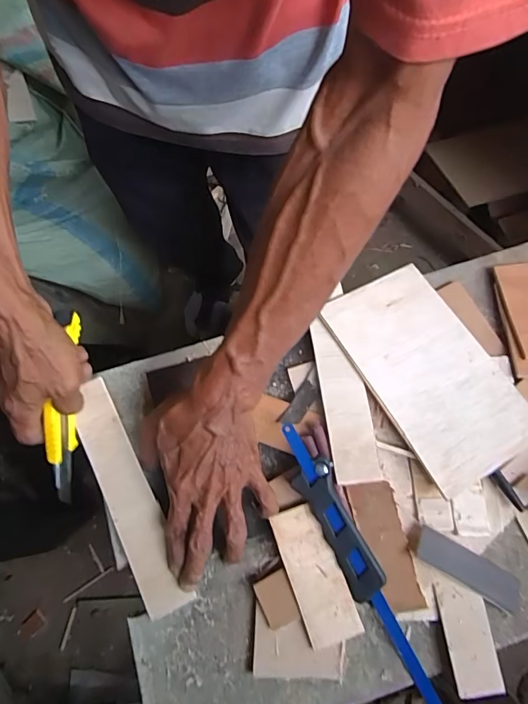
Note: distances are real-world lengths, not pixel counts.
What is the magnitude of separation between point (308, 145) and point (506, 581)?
394mm

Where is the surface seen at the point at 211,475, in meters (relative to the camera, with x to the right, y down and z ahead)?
(-0.043, 0.101, 0.355)

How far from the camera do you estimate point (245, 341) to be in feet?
1.012

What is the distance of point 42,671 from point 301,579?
74.9 centimetres

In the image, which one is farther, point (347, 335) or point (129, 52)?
point (347, 335)

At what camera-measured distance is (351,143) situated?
0.238m

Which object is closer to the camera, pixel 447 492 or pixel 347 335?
pixel 447 492

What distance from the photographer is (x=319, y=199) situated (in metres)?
0.253

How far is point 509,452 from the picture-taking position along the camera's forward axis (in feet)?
1.332

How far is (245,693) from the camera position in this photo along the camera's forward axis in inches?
14.12

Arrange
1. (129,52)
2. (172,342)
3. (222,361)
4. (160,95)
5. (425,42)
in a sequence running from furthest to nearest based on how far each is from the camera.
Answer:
(172,342), (160,95), (129,52), (222,361), (425,42)

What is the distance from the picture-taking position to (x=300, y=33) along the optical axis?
0.363 metres

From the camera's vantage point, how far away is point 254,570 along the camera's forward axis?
39.1 centimetres

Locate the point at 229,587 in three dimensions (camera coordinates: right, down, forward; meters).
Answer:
(-0.031, 0.208, 0.386)

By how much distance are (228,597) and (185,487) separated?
116mm

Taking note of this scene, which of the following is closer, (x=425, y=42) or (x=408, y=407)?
(x=425, y=42)

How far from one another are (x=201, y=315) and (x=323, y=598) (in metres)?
0.754

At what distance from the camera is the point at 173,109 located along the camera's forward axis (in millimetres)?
406

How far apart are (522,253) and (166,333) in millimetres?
788

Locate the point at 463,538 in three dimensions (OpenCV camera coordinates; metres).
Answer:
(0.177, 0.165, 0.387)

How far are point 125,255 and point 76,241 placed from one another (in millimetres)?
104

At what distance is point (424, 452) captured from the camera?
393mm

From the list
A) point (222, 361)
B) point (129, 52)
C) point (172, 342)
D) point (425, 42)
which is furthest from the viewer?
point (172, 342)
